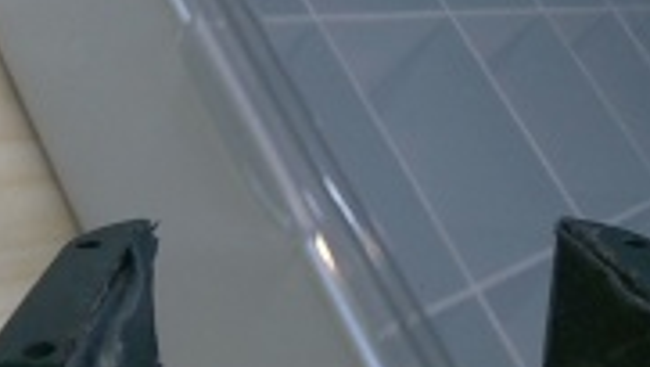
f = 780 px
| camera range to point (5,314) | 6.8 inches |
| point (210,322) depth (from camera) | 6.2 inches |
| straight-line distance point (296,311) to point (271,84) | 1.6 inches |
